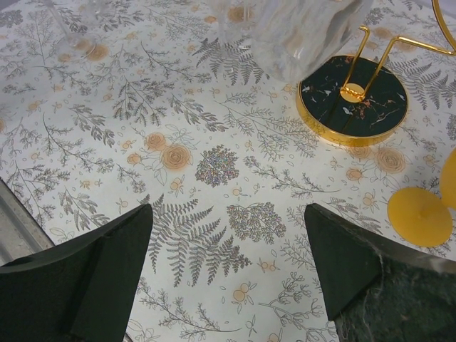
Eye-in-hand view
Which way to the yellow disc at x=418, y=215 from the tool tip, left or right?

right

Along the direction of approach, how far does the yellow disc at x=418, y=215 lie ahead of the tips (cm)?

9.6

